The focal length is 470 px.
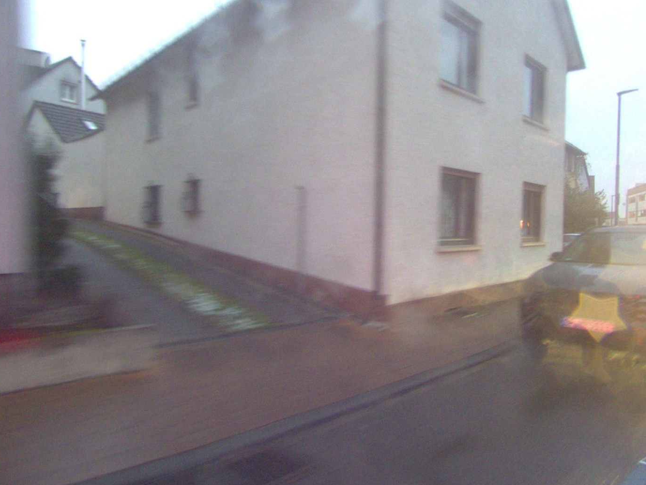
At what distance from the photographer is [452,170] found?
27.7ft

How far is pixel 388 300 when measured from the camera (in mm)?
7065

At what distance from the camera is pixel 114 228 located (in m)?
14.2

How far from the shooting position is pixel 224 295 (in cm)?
748

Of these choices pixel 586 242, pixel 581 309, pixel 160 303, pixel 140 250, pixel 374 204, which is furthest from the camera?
pixel 140 250

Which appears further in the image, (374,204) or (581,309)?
(374,204)

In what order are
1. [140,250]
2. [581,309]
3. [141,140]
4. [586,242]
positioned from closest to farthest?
[581,309]
[586,242]
[140,250]
[141,140]

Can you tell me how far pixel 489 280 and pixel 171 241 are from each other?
26.3 ft

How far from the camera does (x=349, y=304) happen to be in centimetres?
762

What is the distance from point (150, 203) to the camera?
1374 cm

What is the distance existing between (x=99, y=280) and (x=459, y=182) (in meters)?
6.62

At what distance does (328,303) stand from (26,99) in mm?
4969

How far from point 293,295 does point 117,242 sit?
223 inches

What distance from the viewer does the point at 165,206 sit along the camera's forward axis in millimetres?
12815

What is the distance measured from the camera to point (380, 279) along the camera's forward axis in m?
7.10

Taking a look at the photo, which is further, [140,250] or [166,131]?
[166,131]

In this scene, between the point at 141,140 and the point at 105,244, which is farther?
the point at 141,140

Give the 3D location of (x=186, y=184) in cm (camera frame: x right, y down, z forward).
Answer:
(-353, -144, 1178)

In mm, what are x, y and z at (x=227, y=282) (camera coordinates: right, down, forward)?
(-1738, 705, 8341)

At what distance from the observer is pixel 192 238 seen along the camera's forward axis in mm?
11680

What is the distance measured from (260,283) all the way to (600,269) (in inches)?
202

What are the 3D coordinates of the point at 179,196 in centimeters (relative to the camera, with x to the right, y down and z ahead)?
(-384, -118, 1215)

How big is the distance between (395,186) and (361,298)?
1743mm
